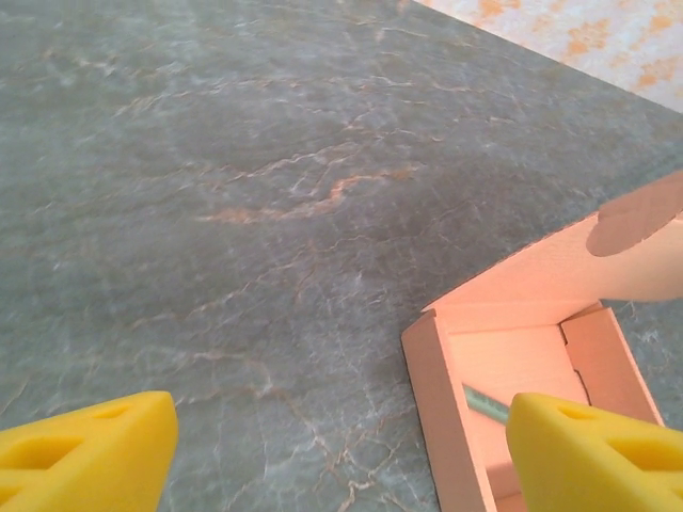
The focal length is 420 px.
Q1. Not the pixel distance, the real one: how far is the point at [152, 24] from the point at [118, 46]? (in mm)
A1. 35mm

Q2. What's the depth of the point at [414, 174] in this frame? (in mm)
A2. Looks like 334mm.

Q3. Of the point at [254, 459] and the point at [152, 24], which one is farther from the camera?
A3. My answer is the point at [152, 24].

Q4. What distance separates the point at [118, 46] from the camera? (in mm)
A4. About 271mm from the camera.

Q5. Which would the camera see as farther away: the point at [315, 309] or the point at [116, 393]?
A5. I'd go with the point at [315, 309].

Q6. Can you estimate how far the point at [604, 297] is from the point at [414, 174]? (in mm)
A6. Estimated: 160mm.

